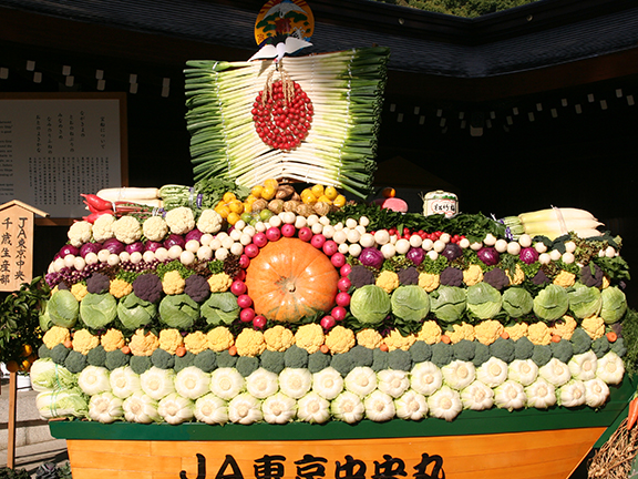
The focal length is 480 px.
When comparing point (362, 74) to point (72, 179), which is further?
point (72, 179)

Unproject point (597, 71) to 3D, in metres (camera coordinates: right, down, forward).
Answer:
(2.75, -1.66, 4.79)

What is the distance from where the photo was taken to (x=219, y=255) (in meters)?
2.99

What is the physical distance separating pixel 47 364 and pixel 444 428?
8.26 ft

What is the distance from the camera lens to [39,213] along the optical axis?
429cm

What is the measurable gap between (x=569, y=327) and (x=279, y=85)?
2.56 m

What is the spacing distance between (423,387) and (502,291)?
84 cm

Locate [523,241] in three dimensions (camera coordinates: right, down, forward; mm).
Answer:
(1375, 11, 3270)

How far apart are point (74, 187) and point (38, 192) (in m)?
0.39

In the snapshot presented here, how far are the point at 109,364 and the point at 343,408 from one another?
1456 mm

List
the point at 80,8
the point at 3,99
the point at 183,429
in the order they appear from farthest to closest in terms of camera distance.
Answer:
the point at 3,99 > the point at 80,8 > the point at 183,429

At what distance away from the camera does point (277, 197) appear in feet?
10.8

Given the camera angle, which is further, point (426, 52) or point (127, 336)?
point (426, 52)

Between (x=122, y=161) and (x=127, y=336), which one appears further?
(x=122, y=161)

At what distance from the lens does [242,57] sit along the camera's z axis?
15.6 ft

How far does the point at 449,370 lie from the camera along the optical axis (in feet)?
10.1

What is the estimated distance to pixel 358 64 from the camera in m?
3.36

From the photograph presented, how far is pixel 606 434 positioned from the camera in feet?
11.0

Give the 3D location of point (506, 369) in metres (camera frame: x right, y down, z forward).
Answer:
(1.20, 0.83, 3.12)

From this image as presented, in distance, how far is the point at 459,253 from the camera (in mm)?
3175

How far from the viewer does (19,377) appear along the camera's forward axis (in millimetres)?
5637

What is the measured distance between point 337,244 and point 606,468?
2368 mm

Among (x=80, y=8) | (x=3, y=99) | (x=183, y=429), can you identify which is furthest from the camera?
(x=3, y=99)
